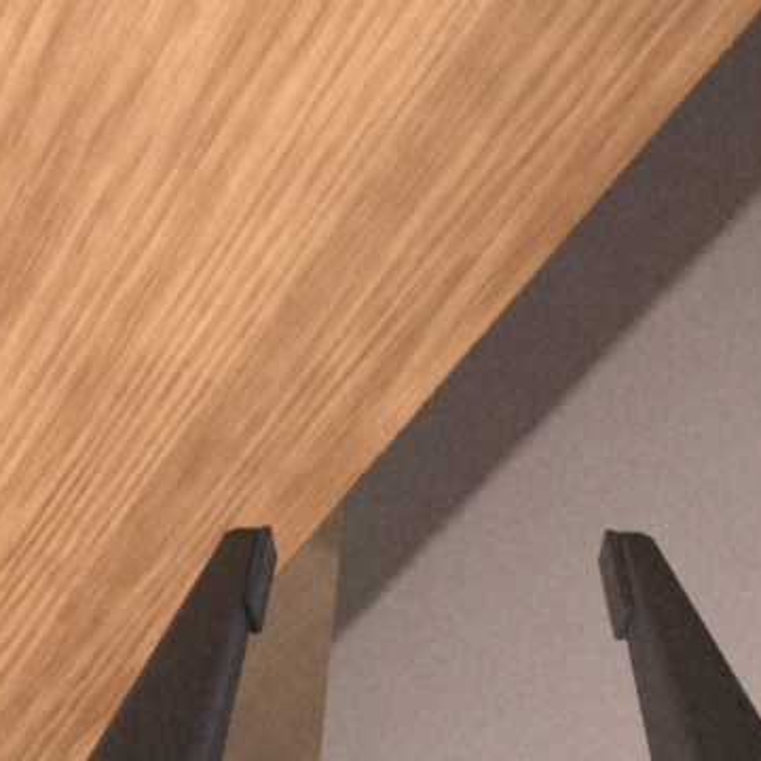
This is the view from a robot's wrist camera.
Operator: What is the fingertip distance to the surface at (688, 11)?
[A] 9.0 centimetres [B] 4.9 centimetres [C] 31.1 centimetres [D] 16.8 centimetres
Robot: [C] 31.1 centimetres
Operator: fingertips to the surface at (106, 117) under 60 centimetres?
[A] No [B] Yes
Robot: [B] Yes
